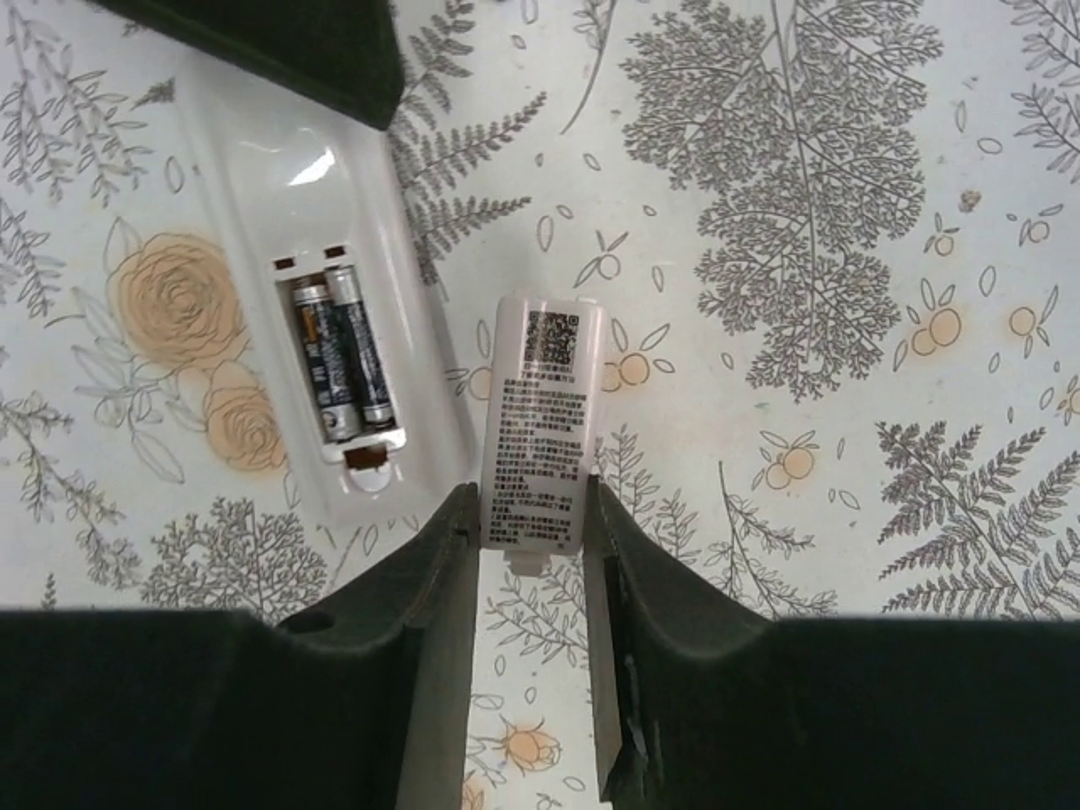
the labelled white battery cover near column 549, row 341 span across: 1 in.
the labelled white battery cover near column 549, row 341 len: 2 in.
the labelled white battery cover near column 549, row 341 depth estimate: 5 in.
